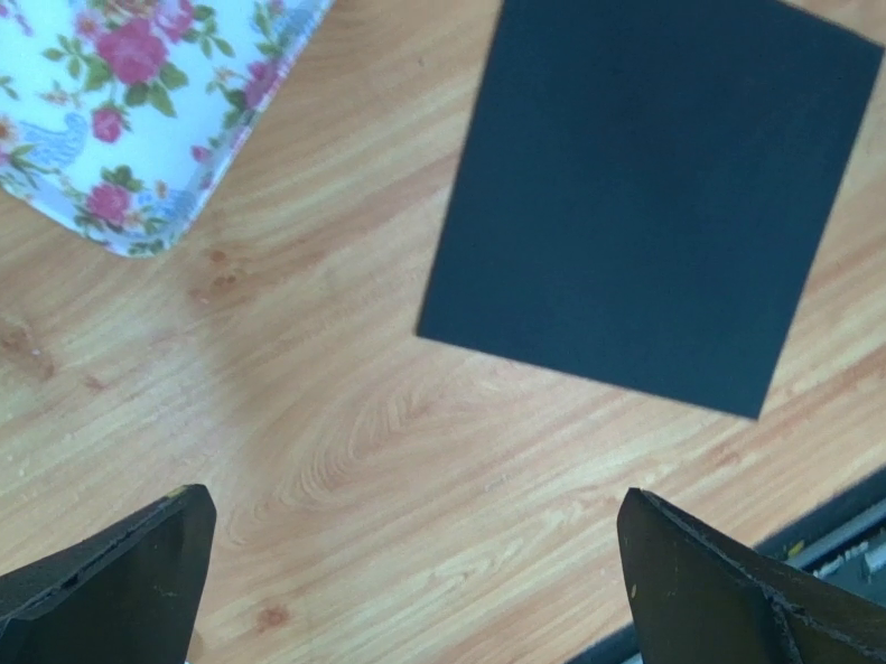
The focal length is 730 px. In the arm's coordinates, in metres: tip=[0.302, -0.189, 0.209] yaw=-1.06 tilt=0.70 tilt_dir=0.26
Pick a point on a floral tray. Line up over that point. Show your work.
Floral tray: pixel (92, 99)
Going straight down, the gripper lands at: (330, 368)
Offset right in the image ≈ -0.095 m
Offset up in the image ≈ 0.113 m
Image right, in the arm's axes = (cos(yaw), sin(yaw)) = (cos(-1.06), sin(-1.06)) = (0.489, -0.872)
Image up, in the arm's axes = (-sin(yaw), cos(yaw)) = (0.872, 0.489)
Move = offset right · image right + offset up · image up = -0.095 · (0.489, -0.872) + 0.113 · (0.872, 0.489) = (0.052, 0.138) m
Target = tip + move = (0.302, -0.189) + (0.052, 0.138) = (0.354, -0.051) m
Length of the move = √(0.052² + 0.138²) = 0.147 m
Lined up to begin with (within 0.02 m)? 0.147 ≥ 0.02, so no
